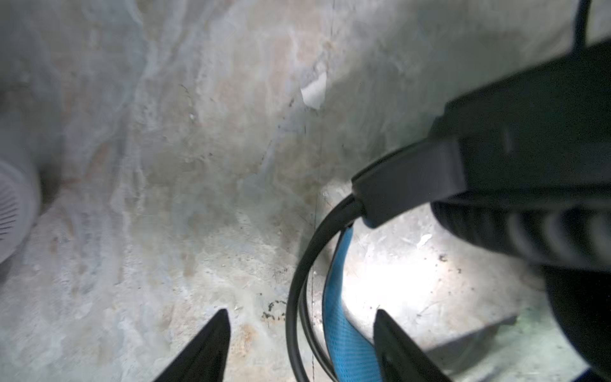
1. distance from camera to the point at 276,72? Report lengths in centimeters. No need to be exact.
13
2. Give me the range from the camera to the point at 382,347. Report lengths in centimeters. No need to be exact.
7
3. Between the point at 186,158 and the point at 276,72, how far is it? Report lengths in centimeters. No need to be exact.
8
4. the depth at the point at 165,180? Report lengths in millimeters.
144
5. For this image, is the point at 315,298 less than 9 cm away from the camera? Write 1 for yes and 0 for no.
0
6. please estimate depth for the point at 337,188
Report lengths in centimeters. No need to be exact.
14
